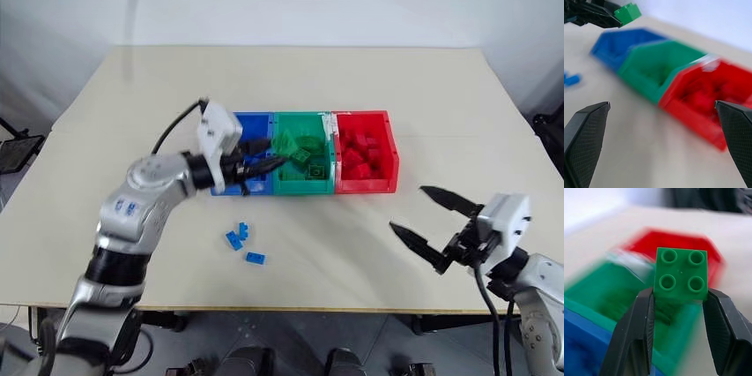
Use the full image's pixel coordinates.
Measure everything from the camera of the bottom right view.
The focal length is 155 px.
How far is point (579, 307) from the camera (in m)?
0.173
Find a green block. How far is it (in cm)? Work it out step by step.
Location: (680, 276)
Endpoints: (679, 302), (683, 248)
Size in pixels = √((683 − 679)² + (302 − 248)²) = 54 px
Actual size ≈ 3.4 cm
Depth = focal length × actual size / size in pixels = 155 × 3.4 / 54 = 9.8 cm
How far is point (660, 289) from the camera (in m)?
0.092
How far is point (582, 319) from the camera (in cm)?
16.6
